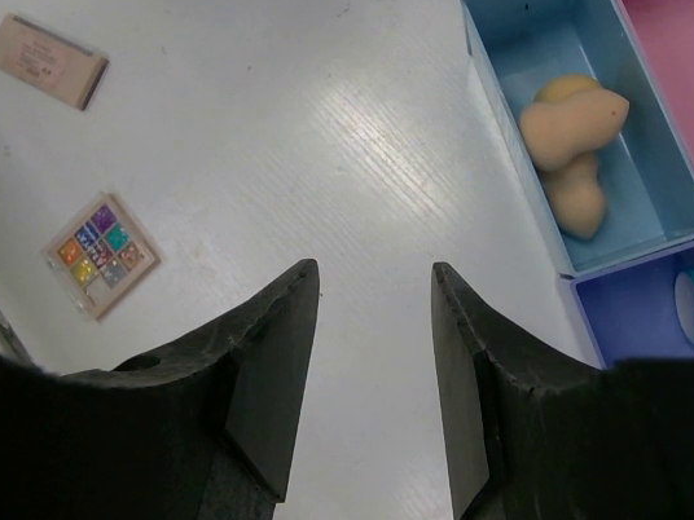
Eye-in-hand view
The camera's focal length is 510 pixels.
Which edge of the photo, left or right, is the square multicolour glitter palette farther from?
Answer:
right
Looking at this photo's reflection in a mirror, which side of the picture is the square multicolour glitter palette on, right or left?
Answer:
right
